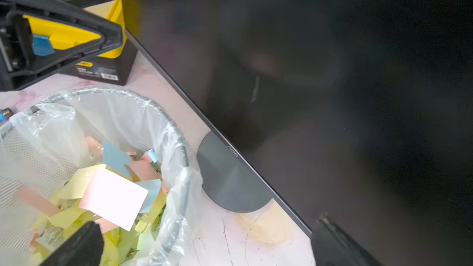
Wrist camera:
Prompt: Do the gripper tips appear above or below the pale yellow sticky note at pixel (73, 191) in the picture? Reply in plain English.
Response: The gripper tips appear below the pale yellow sticky note at pixel (73, 191) in the picture.

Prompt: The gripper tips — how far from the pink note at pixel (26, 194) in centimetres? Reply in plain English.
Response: The straight-line distance between the gripper tips and the pink note at pixel (26, 194) is 31.7 cm.

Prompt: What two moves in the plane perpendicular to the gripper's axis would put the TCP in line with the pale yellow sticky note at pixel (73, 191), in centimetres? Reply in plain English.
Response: The sideways and vertical offset from the gripper's axis to the pale yellow sticky note at pixel (73, 191) is 20.1 cm to the left and 17.9 cm down.

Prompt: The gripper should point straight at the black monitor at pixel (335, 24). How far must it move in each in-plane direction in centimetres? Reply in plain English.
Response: The end effector points straight at the black monitor at pixel (335, 24) after shifting 9.0 cm to the right and 6.2 cm up.

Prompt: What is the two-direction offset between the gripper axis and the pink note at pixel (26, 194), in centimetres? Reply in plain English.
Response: To line the gripper up with the pink note at pixel (26, 194) in its own frame, it should move 23.6 cm to the left and 14.7 cm down.

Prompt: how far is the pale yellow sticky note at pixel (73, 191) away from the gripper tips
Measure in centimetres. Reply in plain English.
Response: The pale yellow sticky note at pixel (73, 191) lies roughly 32.7 cm from the fingertips.

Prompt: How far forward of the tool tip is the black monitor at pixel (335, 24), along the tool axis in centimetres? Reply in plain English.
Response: The gripper's remaining advance to be level with the black monitor at pixel (335, 24) is 10.3 cm.

